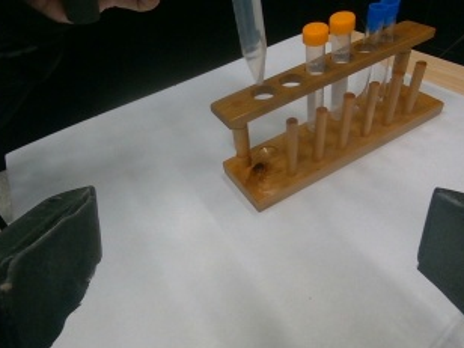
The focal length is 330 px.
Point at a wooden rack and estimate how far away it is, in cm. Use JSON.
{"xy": [273, 169], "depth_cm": 31.6}
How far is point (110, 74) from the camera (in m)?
0.766
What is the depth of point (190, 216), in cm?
30.9
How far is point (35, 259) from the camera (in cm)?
6.2
